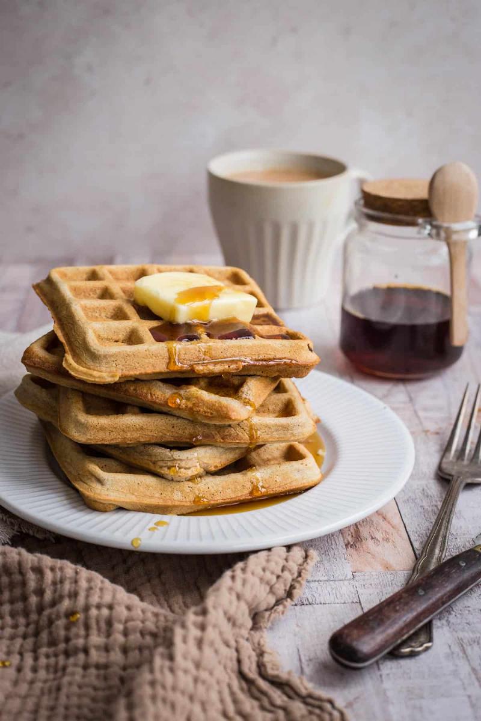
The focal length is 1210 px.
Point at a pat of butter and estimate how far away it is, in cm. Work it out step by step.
Location: (192, 297)
Edge pixels: (134, 289), (254, 307)
Apparent size = sqrt((254 - 134)**2 + (307 - 289)**2) = 121 px
True size ~ 5.7 cm
Distance from the camera = focal length * true size / apparent size = 1210 * 5.7 / 121 = 57.0 cm
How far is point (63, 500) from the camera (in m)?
0.535
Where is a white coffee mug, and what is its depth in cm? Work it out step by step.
Location: (281, 220)
Edge pixels: (249, 150), (318, 300)
Apparent size = sqrt((318 - 249)**2 + (300 - 150)**2) = 165 px
True size ~ 11.2 cm
Distance from the camera = focal length * true size / apparent size = 1210 * 11.2 / 165 = 82.1 cm
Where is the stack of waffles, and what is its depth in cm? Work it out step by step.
Location: (167, 396)
Edge pixels: (31, 345), (317, 464)
Apparent size = sqrt((317 - 31)**2 + (464 - 345)**2) = 310 px
True size ~ 13.9 cm
Distance from the camera = focal length * true size / apparent size = 1210 * 13.9 / 310 = 54.3 cm
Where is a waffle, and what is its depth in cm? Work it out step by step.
Location: (162, 426)
Edge pixels: (17, 399), (314, 426)
Apparent size = sqrt((314 - 17)**2 + (426 - 399)**2) = 298 px
True size ~ 13.4 cm
Distance from the camera = focal length * true size / apparent size = 1210 * 13.4 / 298 = 54.4 cm
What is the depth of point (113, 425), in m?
0.533
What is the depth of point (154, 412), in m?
0.551
